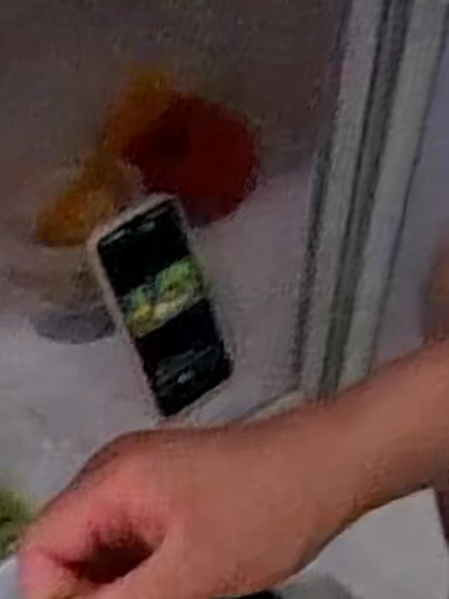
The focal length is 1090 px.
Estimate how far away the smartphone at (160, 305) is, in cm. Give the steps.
Edges: (127, 210), (196, 403)
True size across the line of sight ≈ 15.3 cm
Size in the image = √((196 - 127)² + (403 - 210)²) = 205 px
Distance from the camera = focal length · true size / size in the image = 1090 · 15.3 / 205 = 81.4 cm
